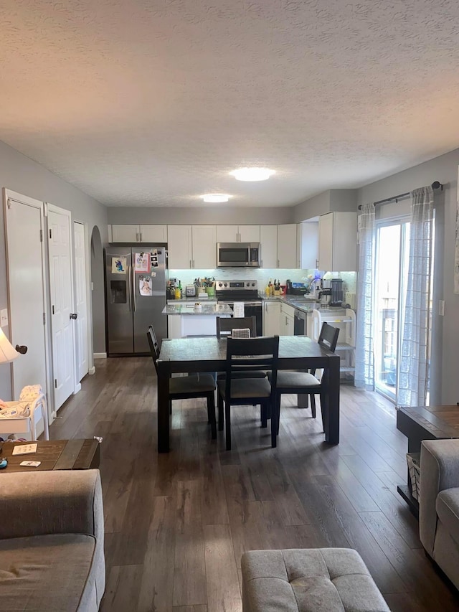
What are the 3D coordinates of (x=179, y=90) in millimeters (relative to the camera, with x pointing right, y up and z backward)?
(-254, 1098, -2227)

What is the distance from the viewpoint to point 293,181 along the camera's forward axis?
492cm

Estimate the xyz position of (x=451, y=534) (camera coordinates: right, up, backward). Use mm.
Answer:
(1005, -1035, -1976)

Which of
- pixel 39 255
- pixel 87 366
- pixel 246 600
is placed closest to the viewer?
pixel 246 600

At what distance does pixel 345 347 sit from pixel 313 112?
3.47 m

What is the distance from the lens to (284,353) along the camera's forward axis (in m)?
3.80

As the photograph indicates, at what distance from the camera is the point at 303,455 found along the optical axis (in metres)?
3.49

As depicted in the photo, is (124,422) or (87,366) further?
(87,366)

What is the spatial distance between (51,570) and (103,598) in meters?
0.60

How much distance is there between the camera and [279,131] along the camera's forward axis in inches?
117

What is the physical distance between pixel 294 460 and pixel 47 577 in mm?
2207

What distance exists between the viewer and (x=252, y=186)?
5.30 meters

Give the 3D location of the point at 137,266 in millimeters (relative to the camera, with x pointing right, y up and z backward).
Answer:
(-1451, 621, -6871)

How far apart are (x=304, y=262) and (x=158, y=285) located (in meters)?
2.37

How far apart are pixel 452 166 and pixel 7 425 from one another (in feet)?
12.2

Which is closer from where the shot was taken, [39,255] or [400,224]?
[39,255]

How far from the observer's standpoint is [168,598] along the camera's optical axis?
201 centimetres

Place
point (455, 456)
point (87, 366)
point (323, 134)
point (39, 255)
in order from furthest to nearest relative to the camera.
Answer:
point (87, 366) > point (39, 255) > point (323, 134) > point (455, 456)

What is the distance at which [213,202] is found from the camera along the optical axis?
6820 millimetres

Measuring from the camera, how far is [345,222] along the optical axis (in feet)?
18.0

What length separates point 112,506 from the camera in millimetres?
2760

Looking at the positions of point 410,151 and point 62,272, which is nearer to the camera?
point 410,151

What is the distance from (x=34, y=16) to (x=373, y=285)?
429 centimetres
